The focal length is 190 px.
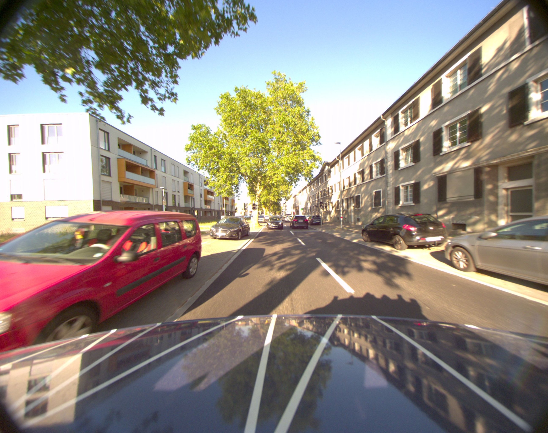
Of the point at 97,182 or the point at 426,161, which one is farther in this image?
the point at 97,182

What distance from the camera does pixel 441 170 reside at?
11278 mm

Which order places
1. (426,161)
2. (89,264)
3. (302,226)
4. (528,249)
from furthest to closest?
(302,226)
(426,161)
(528,249)
(89,264)

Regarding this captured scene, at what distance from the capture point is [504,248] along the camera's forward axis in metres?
3.91

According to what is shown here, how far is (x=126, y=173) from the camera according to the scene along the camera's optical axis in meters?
24.5

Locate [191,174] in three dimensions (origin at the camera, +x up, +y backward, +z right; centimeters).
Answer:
(1042, -4594, -1990)

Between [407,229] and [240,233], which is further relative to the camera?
[240,233]

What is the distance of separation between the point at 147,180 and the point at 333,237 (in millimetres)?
28091

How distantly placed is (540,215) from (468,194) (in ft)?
11.3

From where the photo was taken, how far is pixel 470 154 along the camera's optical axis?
9.55m

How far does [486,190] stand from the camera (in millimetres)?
8773

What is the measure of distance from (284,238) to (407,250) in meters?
7.50

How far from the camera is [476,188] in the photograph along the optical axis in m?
9.17

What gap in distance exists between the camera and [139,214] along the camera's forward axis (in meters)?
30.5

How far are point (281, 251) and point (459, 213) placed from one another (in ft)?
31.5

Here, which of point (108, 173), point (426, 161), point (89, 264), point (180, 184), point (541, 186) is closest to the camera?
point (89, 264)

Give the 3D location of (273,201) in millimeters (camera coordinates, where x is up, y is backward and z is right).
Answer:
(6745, -74797, -685)

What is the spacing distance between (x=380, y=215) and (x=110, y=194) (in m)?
30.3

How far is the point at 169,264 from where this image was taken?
375 centimetres

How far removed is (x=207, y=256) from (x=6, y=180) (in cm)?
2977

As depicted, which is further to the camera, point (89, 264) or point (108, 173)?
point (108, 173)

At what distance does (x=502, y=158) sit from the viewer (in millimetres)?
8215

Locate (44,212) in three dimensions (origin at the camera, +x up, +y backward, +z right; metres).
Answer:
(0.70, -20.94, -25.04)
